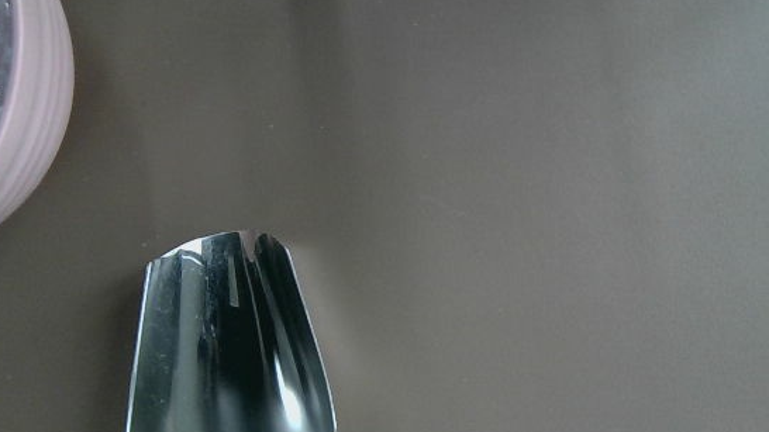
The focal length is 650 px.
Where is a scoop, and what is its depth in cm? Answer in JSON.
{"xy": [231, 398], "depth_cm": 30.4}
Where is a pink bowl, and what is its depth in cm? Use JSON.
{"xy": [16, 82], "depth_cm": 23.4}
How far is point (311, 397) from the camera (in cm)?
30.6
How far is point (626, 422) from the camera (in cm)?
32.4
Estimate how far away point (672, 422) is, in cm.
32.3
